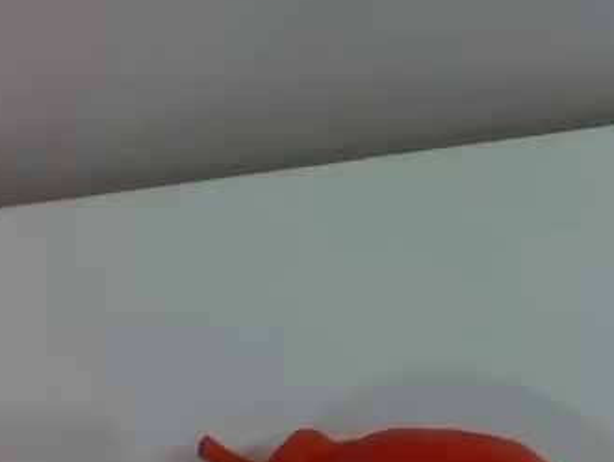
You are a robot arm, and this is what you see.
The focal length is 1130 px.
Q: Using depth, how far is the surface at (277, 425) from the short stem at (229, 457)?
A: As the crow flies, the surface at (277, 425) to the short stem at (229, 457) is 2.7 cm.
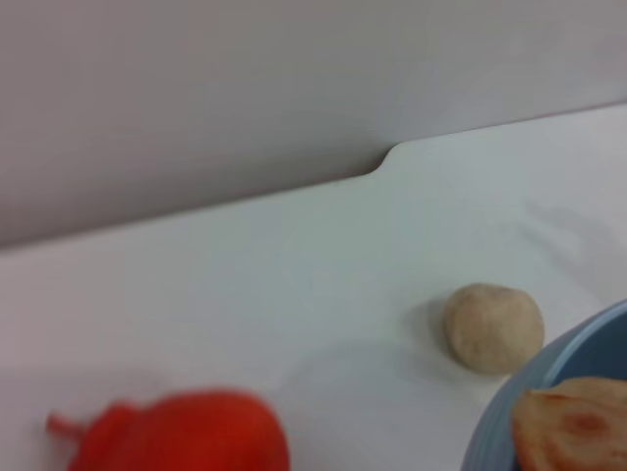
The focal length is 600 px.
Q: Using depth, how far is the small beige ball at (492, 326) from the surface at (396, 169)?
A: As the crow flies, the small beige ball at (492, 326) to the surface at (396, 169) is 16.5 cm.
